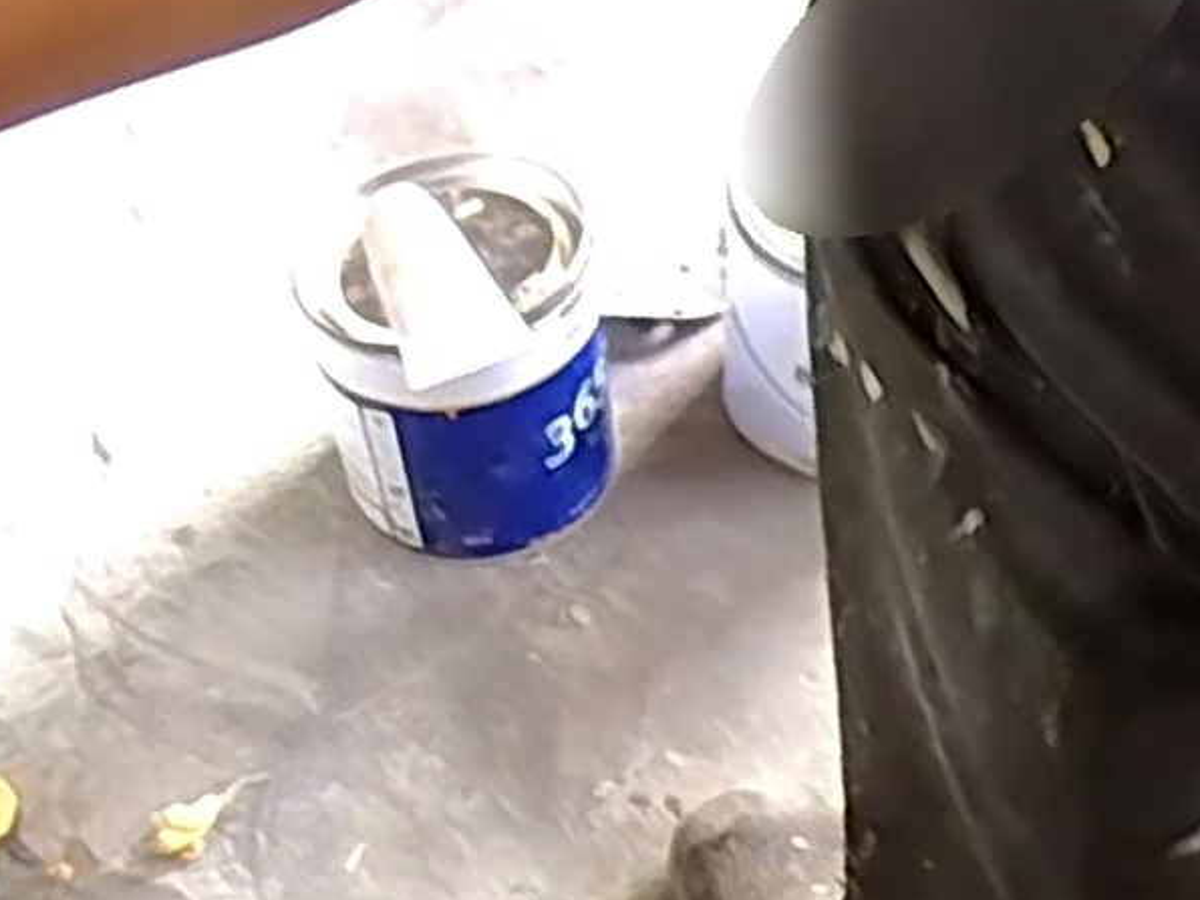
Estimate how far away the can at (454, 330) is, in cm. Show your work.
Endpoints: (454, 152), (454, 558)
Actual span ~ 20.7 cm
Apparent span = 558 - 152 = 406 px
Focal length ~ 1590 px
Depth = focal length * actual span / apparent span = 1590 * 20.7 / 406 = 81.1 cm
